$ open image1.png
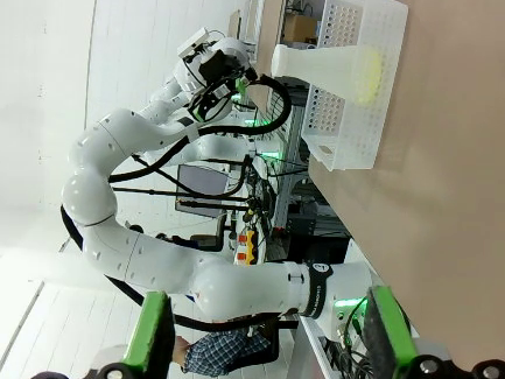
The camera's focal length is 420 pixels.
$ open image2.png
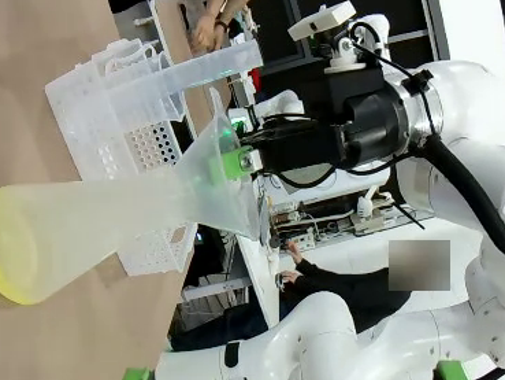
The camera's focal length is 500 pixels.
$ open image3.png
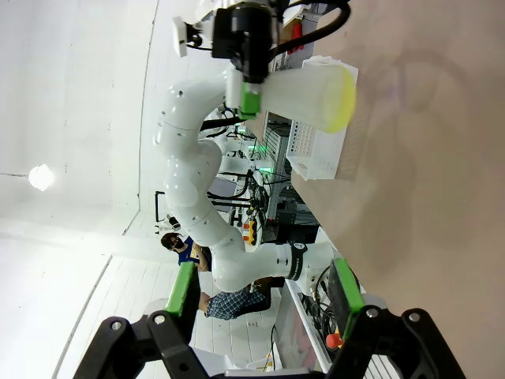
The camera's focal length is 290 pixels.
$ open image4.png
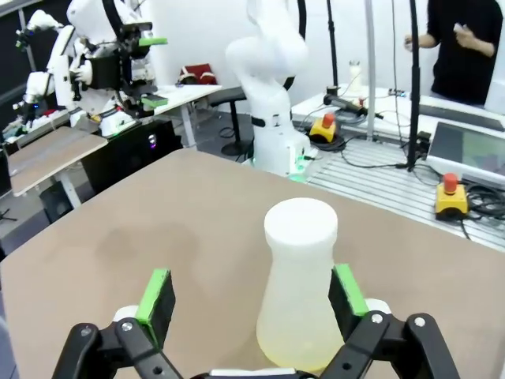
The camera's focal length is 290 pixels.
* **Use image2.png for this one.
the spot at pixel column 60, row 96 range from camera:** 54 centimetres
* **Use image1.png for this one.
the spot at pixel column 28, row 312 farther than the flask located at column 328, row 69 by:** 240 centimetres
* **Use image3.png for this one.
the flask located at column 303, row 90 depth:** 36 centimetres
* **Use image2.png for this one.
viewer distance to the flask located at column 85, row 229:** 37 centimetres
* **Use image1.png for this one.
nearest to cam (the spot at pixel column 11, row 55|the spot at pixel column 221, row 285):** the spot at pixel column 221, row 285
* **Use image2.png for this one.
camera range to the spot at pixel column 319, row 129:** 39 centimetres
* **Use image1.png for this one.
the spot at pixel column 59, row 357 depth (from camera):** 272 centimetres
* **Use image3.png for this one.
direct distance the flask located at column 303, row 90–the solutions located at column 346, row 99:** 6 centimetres
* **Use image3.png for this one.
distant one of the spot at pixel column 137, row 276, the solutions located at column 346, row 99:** the spot at pixel column 137, row 276
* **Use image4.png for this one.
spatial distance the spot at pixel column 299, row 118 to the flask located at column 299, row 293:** 105 centimetres
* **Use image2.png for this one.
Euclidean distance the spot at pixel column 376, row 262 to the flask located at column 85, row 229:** 437 centimetres
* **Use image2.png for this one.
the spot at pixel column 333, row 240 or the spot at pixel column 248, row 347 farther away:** the spot at pixel column 333, row 240
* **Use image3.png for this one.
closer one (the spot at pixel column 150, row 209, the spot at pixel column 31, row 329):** the spot at pixel column 31, row 329
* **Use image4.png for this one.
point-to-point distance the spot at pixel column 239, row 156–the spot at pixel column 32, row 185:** 187 centimetres
